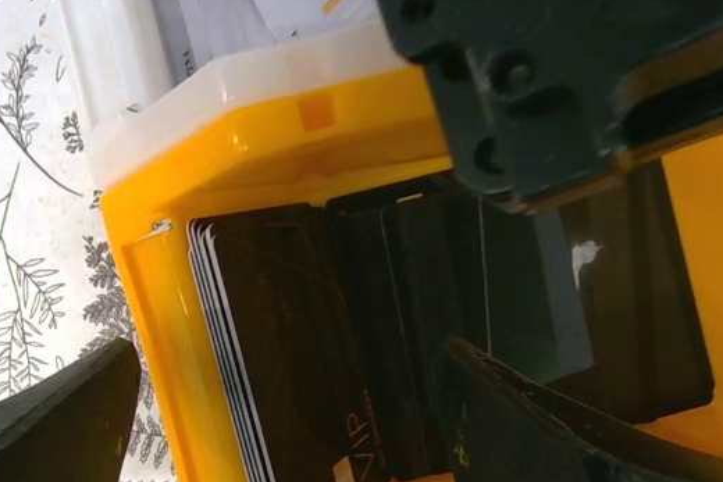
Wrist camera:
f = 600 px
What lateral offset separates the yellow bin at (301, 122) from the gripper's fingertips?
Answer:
0.003 m right.
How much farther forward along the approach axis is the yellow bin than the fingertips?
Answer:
Roughly 0.019 m.
